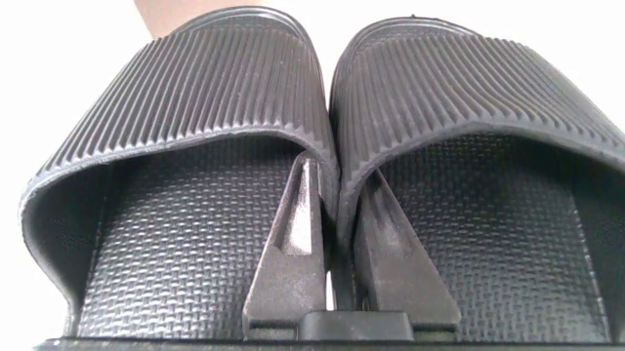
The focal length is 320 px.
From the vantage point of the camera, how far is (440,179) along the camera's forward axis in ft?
0.436

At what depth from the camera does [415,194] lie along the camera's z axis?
128 mm

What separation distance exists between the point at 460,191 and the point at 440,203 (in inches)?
0.43

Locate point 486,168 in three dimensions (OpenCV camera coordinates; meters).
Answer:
(0.075, -0.003, 0.136)

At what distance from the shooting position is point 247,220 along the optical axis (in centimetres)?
11.8

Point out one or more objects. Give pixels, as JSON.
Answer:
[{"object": "black slippers", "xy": [195, 127]}]

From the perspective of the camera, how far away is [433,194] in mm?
130

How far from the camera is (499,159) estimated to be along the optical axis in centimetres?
13.8

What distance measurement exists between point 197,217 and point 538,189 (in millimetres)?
140

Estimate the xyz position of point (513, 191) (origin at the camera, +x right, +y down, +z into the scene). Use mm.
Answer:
(85, 7, 133)

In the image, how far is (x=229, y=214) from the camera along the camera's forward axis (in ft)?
0.404

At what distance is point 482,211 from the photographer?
12.9 cm

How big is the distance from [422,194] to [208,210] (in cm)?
8.6

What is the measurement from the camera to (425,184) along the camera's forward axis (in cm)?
13.0
